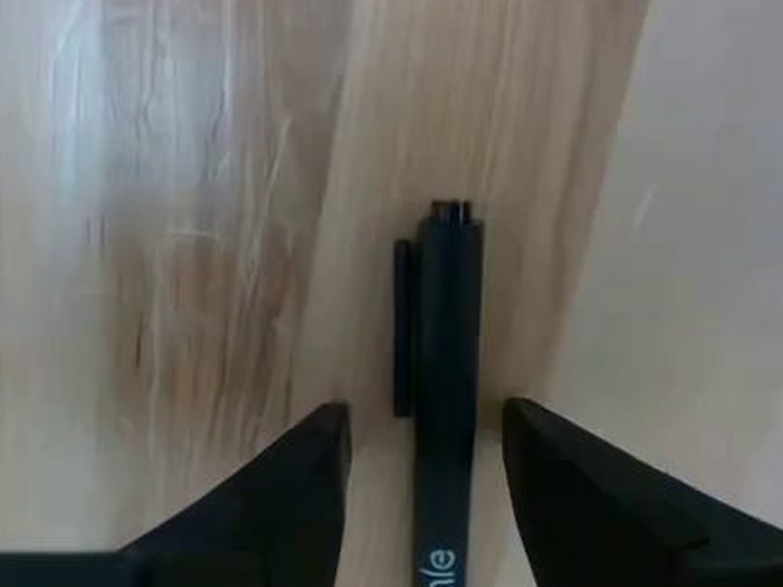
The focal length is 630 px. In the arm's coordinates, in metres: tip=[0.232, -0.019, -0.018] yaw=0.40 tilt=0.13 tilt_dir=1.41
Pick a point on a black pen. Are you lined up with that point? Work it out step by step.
Black pen: pixel (443, 410)
Going straight down, the gripper lands at: (419, 429)
Error right in the picture ≈ 0.003 m
Error up in the picture ≈ 0.006 m
Picture right, in the arm's axes = (cos(yaw), sin(yaw)) = (cos(0.40), sin(0.40)) = (0.921, 0.389)
Picture up, in the arm's axes = (-sin(yaw), cos(yaw)) = (-0.389, 0.921)
Move = error right × picture right + error up × picture up = 0.003 × (0.921, 0.389) + 0.006 × (-0.389, 0.921) = (0.000, 0.007) m
Goal = tip + move = (0.232, -0.019) + (0.000, 0.007) = (0.232, -0.012) m
Distance to move = √(0.000² + 0.007²) = 0.007 m
Lined up (within 0.02 m)? 0.007 < 0.02, so yes
